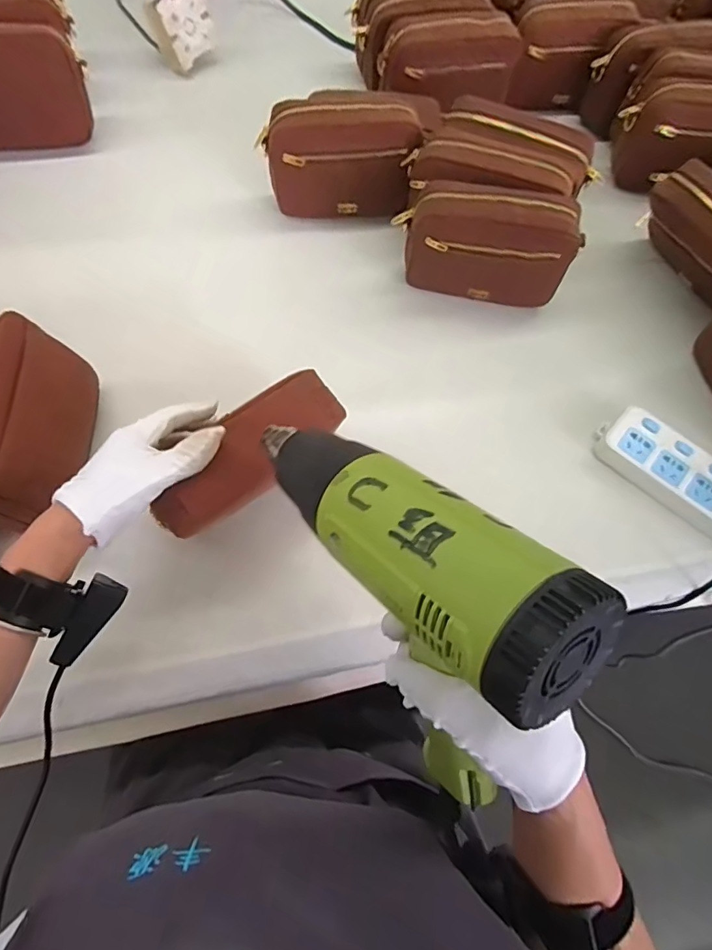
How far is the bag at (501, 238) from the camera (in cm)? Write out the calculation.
Edge pixels: (395, 222), (582, 247)
True span ≈ 22.8 cm
Span in the image = √((582 − 395)² + (247 − 222)²) = 189 px
Focal length ≈ 510 px
Distance = focal length × true span / span in the image = 510 × 22.8 / 189 = 61.5 cm
